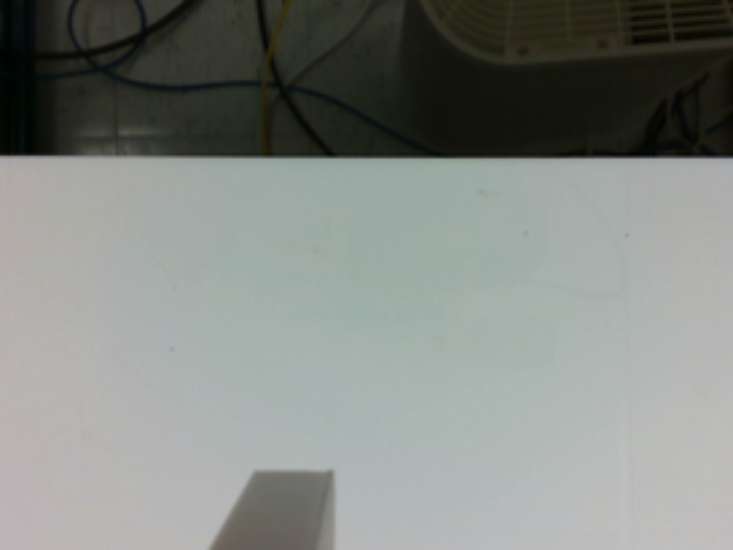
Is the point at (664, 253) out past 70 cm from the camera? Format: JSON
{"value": false}
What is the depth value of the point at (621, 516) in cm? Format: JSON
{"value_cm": 31.6}
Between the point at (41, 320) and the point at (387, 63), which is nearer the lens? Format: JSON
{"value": "point at (41, 320)"}
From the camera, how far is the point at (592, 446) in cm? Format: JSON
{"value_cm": 31.7}
